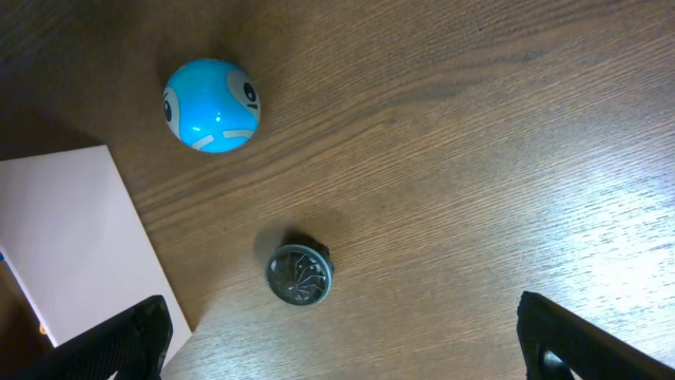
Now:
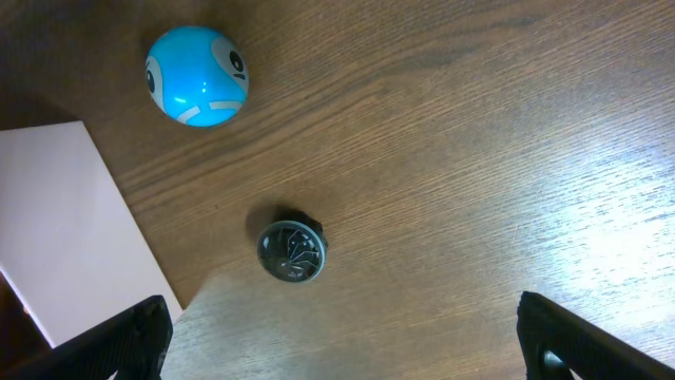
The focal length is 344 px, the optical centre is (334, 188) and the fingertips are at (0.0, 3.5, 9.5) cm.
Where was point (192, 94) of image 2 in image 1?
[206, 123]
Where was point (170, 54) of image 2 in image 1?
[187, 85]
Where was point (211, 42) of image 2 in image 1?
[226, 75]
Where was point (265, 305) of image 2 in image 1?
[270, 327]
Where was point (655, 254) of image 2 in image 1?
[661, 284]
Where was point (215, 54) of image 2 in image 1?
[230, 86]
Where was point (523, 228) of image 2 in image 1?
[528, 255]
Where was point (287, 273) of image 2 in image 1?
[294, 297]
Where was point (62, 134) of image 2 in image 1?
[83, 157]
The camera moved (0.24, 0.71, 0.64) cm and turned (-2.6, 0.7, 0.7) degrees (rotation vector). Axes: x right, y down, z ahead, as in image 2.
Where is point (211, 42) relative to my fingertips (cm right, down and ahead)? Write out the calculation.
Match in image 1: (226, 75)
Lens distortion: small
Corrected for the turn = (226, 75) rotated by (2.6, -0.7, -0.7) degrees = (218, 58)
Parallax in y = 58 - 42 = 16 px
Pixels from centre = 58 - 188 = -130 px
Depth = (focal length * move down - pixels from centre * move ahead) / parallax = (344 * 0.71 - (-130) * 0.64) / 16 = (244.24 - (-83.2)) / 16 = 327.44 / 16 = 20.5 cm
Right of the camera = (x - centre x) * depth / focal length = (211 - 334) * 20.5 / 344 = -7.3 cm
Down from the camera = (y - centre y) * depth / focal length = (42 - 188) * 20.5 / 344 = -8.7 cm
Offset = (right, down, depth) - fingertips = (-7.3, -8.7, 20.5) - (0.0, 3.5, 9.5) = (-7.3, -12.2, 11.0) cm
Would closing now pinch that exact spot? no
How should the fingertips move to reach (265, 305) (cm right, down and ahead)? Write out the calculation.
Match in image 1: (270, 327)
Lens distortion: small
Corrected for the turn = (270, 327) rotated by (2.6, -0.7, -0.7) degrees = (268, 310)
Parallax in y = 310 - 305 = 5 px, too small to triangulate
Estimated depth ≈ 30.3 cm
Right of the camera = (x - centre x) * depth / focal length = (265 - 334) * 30.3 / 344 = -6.1 cm
Down from the camera = (y - centre y) * depth / focal length = (305 - 188) * 30.3 / 344 = 10.3 cm
Offset = (right, down, depth) - fingertips = (-6.1, 10.3, 30.3) - (0.0, 3.5, 9.5) = (-6.1, 6.8, 20.8) cm
Would closing now pinch that exact spot? no
